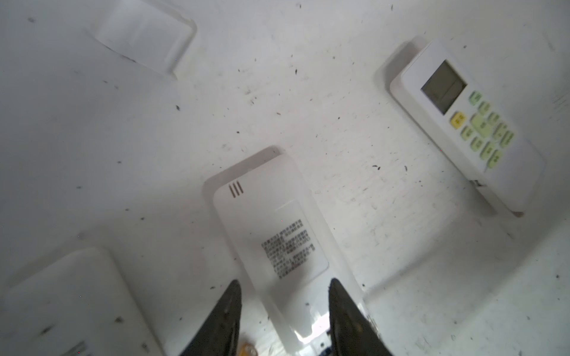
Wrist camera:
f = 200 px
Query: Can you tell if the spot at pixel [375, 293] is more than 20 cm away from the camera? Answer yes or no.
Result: no
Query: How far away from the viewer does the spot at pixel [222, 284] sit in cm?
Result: Its depth is about 12.0 cm.
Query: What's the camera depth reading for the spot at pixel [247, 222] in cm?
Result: That's 11.1 cm.
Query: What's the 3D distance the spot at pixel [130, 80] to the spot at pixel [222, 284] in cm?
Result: Close to 13.0 cm.
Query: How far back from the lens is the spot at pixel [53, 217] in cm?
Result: About 10.9 cm.
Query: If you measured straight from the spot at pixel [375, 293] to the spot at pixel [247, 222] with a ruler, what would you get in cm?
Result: Best guess: 9.9 cm.
